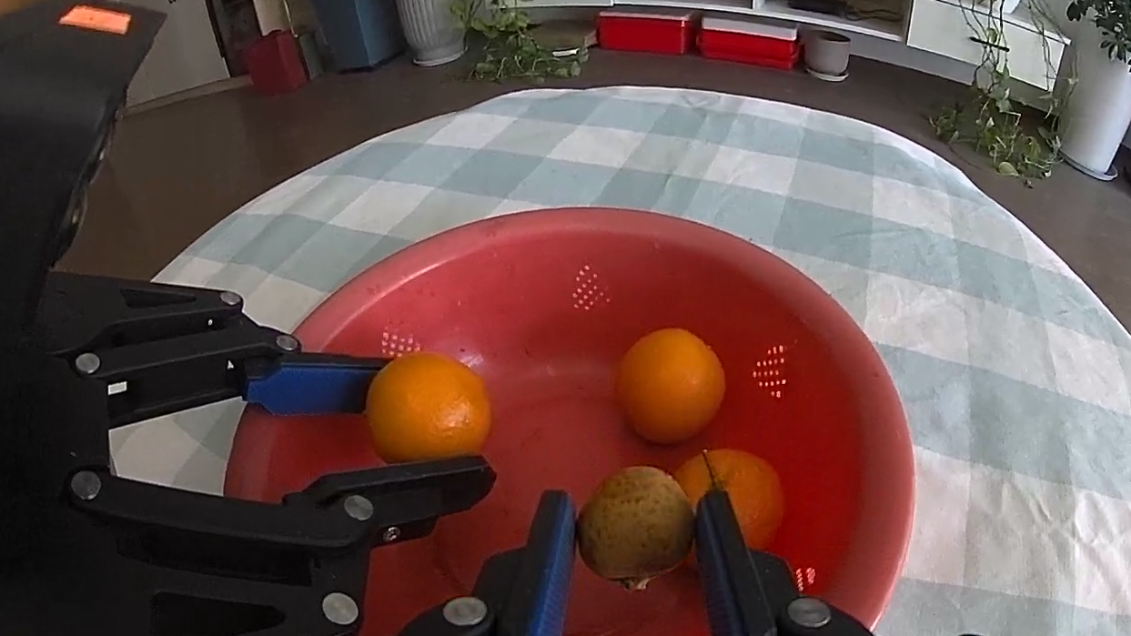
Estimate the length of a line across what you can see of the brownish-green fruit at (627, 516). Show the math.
True span: about 2.5 cm
Edge pixels: (604, 481), (664, 573)
Span in pixels = sqrt((664 - 604)^2 + (573 - 481)^2) = 110 px
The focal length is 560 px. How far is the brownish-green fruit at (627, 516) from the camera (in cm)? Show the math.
Depth = focal length * true span / span in pixels = 560 * 2.5 / 110 = 12.7 cm
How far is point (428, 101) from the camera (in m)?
1.726
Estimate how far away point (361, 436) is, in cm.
17.8
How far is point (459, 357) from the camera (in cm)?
21.4
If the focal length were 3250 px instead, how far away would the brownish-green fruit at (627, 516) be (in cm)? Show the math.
Depth = focal length * true span / span in pixels = 3250 * 2.5 / 110 = 73.9 cm
